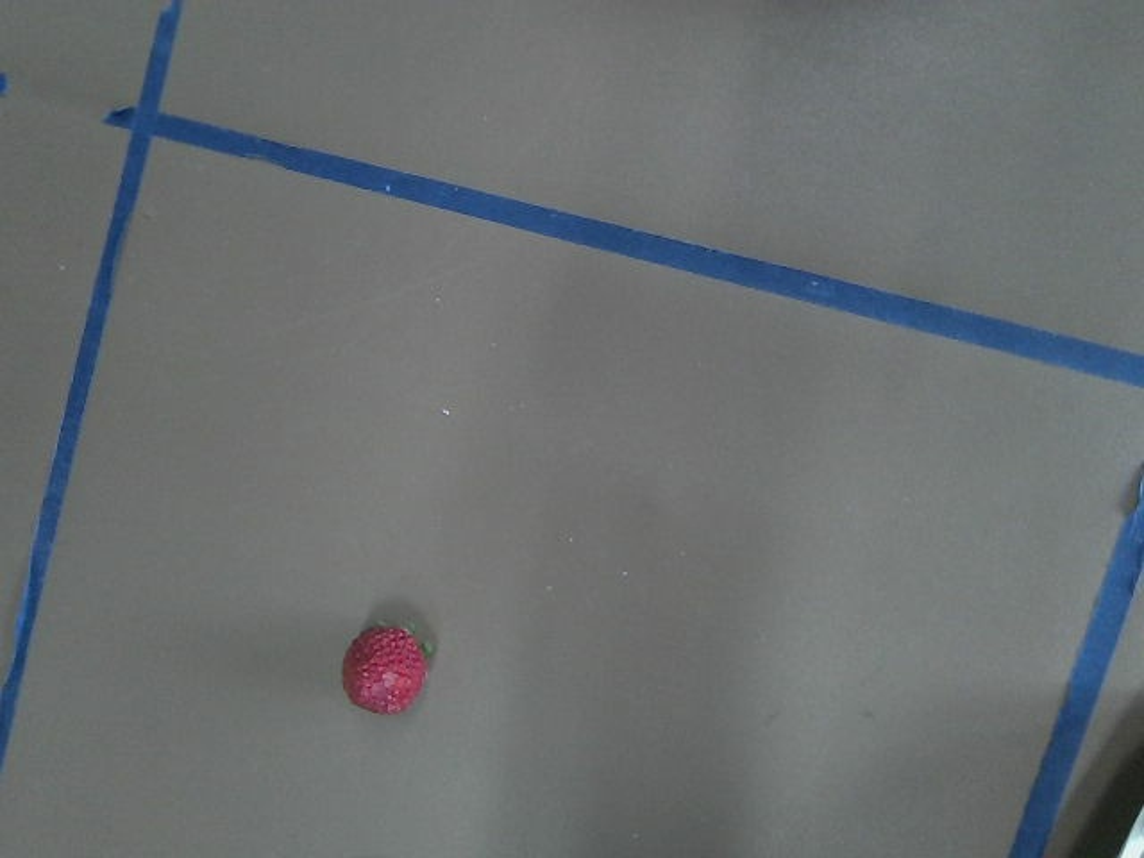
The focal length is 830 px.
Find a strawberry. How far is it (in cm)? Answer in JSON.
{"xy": [386, 660], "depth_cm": 29.7}
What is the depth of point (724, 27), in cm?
29.0
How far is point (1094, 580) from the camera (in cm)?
27.2
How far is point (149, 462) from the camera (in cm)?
34.0
